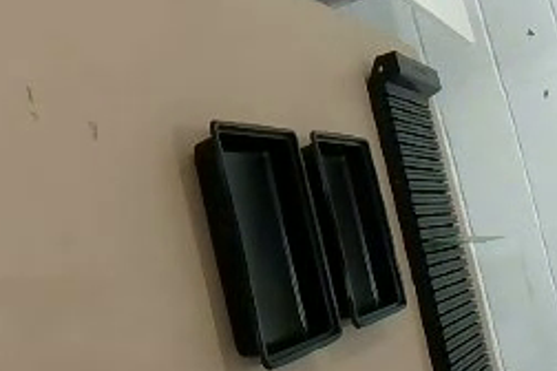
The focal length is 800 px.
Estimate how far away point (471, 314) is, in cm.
105.6
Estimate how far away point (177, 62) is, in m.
0.616
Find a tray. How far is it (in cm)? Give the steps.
Position in the image: (250, 230)
Endpoints: (240, 123), (293, 358)
Span in pixels = √((293 - 240)² + (358 - 123)²) = 241 px
Physical span ≈ 18.9 cm
Depth = focal length × physical span / span in pixels = 800 × 18.9 / 241 = 62.7 cm
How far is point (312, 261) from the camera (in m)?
0.693
